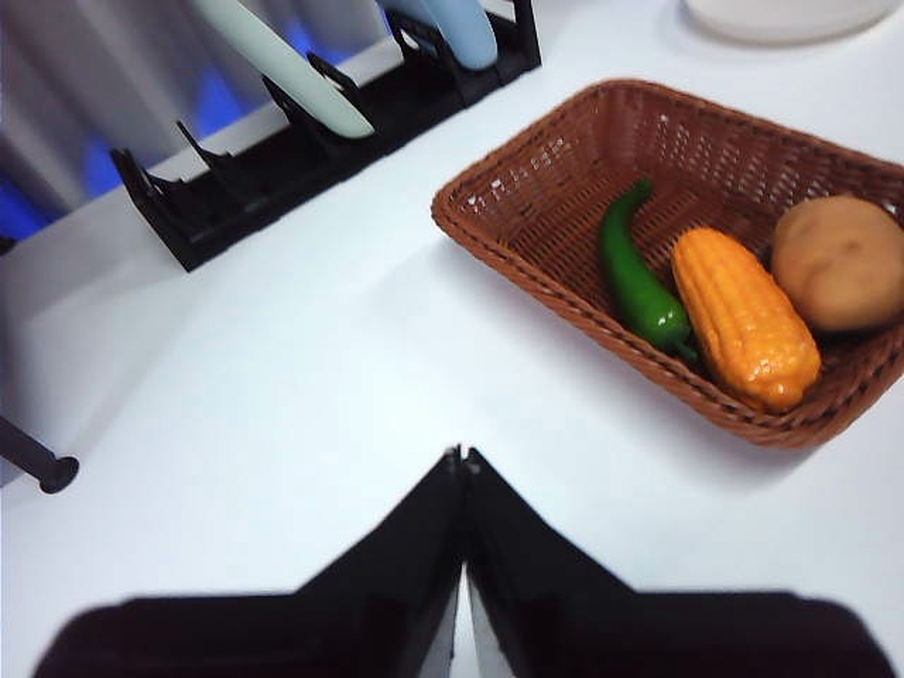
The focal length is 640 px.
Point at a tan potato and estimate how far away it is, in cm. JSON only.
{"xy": [839, 243], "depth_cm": 32.0}
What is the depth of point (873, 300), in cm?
30.6
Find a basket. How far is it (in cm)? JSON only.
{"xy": [526, 208], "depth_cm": 47.9}
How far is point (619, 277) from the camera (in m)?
0.390
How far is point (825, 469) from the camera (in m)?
0.324
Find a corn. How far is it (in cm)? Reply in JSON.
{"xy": [760, 352], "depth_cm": 30.8}
